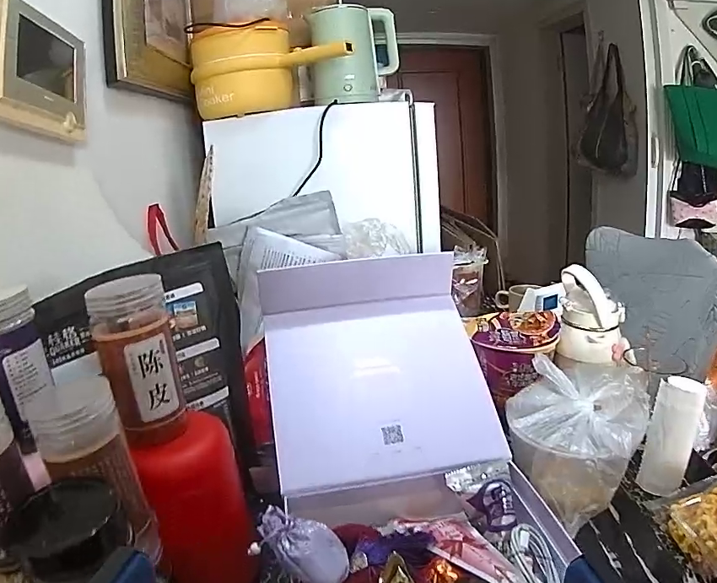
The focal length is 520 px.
Query: Compare the depth of the spot at pixel (16, 121) and the spot at pixel (681, 25); which is closer to the camera? Reply in plain English.
Result: I'd say the spot at pixel (16, 121).
Query: I'm trying to tell which is farther from the camera, the spot at pixel (135, 108) or the spot at pixel (433, 36). Reply in plain English.
Result: That would be the spot at pixel (433, 36).
Query: Which is nearer to us in this shot, the spot at pixel (703, 287) or the spot at pixel (541, 525)? Reply in plain English.
Result: The closer one is the spot at pixel (541, 525).
Query: Range to the spot at pixel (600, 514)? Reply in plain English.
Result: 45.0 cm, roughly.
Query: Measure the straight-line distance from the spot at pixel (681, 25) to the spot at pixel (135, 108). Reply in plain English.
Result: Roughly 206.8 cm.
